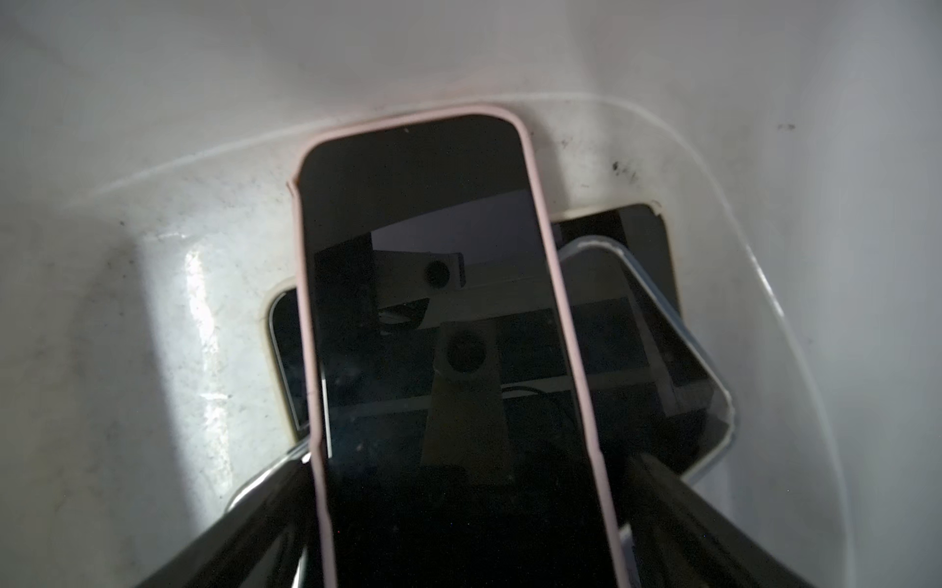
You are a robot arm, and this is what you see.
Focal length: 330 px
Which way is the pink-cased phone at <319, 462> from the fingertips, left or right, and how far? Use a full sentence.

The lateral move that lines the hand up with the pink-cased phone at <319, 462> is 1.7 in to the left.

